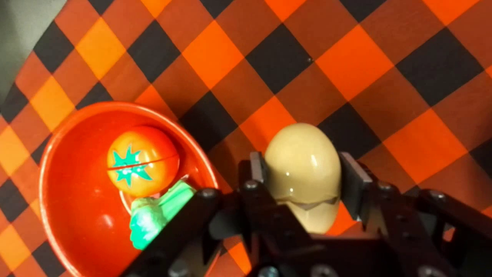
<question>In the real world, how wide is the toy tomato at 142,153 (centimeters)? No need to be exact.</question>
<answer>6 centimeters</answer>
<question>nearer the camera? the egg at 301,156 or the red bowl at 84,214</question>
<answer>the egg</answer>
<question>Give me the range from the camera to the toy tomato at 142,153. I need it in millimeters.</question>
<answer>220 millimeters</answer>
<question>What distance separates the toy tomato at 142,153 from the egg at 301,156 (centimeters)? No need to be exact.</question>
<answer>13 centimeters</answer>
